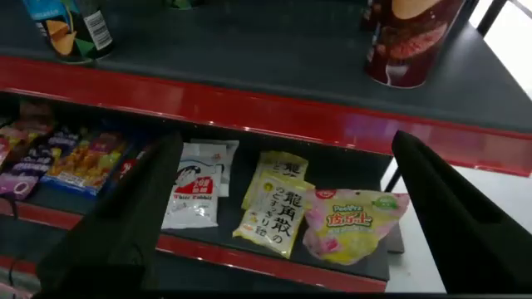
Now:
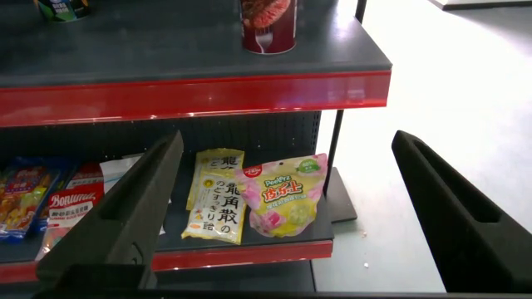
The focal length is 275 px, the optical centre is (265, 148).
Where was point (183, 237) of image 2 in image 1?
[234, 235]
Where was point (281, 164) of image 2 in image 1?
[357, 193]
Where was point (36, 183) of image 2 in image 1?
[114, 147]
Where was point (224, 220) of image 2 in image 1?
[278, 229]
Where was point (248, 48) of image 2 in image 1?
[371, 74]
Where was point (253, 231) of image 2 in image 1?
[304, 248]
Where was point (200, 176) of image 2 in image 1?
[261, 177]
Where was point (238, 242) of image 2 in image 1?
[287, 255]
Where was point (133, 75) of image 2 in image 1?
[246, 84]
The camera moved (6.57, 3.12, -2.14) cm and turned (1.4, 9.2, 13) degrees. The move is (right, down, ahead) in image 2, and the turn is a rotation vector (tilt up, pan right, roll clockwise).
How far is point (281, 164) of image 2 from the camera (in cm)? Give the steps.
In image 1: (357, 193)
Lens distortion: small
With the camera's turn undone = (357, 193) rotated by (-1.4, -9.2, -13) degrees = (319, 182)
Shift in x = 319 − 281 = 38 px
Pixels from centre = 319 − 265 = 54 px
Depth = (focal length × move right − pixels from centre × move ahead) / shift = (275 × 6.57 − 54 × (-2.14)) / 38 = (1806.75 − (-115.56)) / 38 = 1922.31 / 38 = 50.6 cm
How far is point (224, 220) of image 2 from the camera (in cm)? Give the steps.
In image 1: (278, 229)
Lens distortion: small
With the camera's turn undone = (278, 229) rotated by (-1.4, -9.2, -13) degrees = (253, 236)
Shift in x = 253 − 224 = 29 px
Pixels from centre = 253 − 265 = -12 px
Depth = (focal length × move right − pixels from centre × move ahead) / shift = (275 × 6.57 − (-12) × (-2.14)) / 29 = (1806.75 − 25.68) / 29 = 1781.07 / 29 = 61.4 cm
